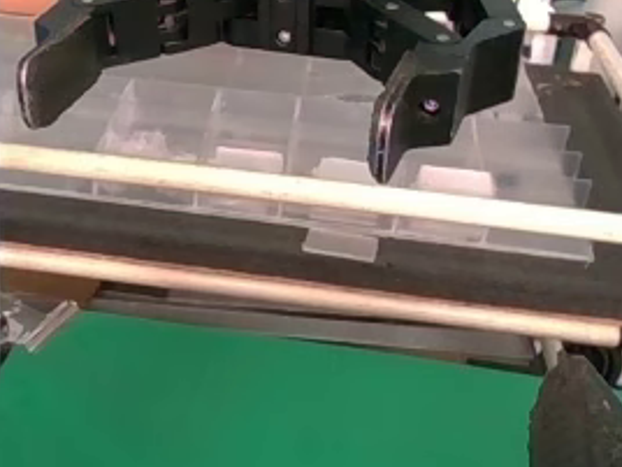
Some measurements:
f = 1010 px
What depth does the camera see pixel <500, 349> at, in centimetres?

~106.1 cm

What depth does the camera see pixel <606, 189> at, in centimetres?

~111.5 cm

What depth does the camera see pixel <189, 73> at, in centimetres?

~130.3 cm

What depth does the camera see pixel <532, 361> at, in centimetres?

~106.0 cm

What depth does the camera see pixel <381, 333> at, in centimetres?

~105.3 cm

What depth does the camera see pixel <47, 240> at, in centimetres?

~100.0 cm

